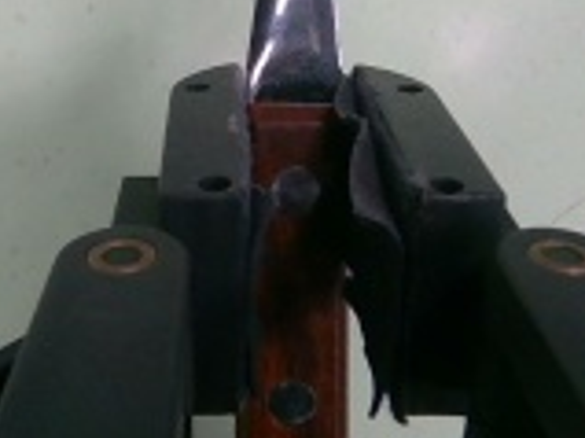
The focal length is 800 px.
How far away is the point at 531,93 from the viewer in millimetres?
163

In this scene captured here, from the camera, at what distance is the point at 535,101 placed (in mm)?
163

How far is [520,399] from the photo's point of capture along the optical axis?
0.07 meters

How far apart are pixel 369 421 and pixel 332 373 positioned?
0.05 metres

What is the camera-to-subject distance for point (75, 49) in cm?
11.8

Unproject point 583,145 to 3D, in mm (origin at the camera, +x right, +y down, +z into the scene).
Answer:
(60, -16, 170)

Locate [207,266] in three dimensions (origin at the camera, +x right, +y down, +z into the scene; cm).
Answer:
(-0.9, 0.5, 8.2)

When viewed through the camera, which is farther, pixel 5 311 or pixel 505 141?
pixel 505 141

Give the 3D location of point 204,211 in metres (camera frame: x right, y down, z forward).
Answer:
(-0.009, -0.001, 0.080)

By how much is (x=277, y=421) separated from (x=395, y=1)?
0.08m

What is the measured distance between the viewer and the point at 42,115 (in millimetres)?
116

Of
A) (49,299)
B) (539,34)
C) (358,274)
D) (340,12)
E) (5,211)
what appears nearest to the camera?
(49,299)

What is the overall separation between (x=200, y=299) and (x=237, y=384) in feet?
0.03

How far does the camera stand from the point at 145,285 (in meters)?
0.07

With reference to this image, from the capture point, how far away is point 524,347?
0.07m

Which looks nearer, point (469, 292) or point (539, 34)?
point (469, 292)

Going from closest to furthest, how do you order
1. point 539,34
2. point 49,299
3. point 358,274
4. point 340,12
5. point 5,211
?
point 49,299
point 358,274
point 5,211
point 340,12
point 539,34

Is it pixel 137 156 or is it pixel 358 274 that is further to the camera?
pixel 137 156

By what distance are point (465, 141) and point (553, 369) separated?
0.04 meters

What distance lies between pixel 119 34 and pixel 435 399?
72mm

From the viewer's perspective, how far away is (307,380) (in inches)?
3.83

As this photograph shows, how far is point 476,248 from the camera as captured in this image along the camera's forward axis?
0.269 ft

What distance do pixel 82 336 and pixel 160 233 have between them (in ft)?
0.05
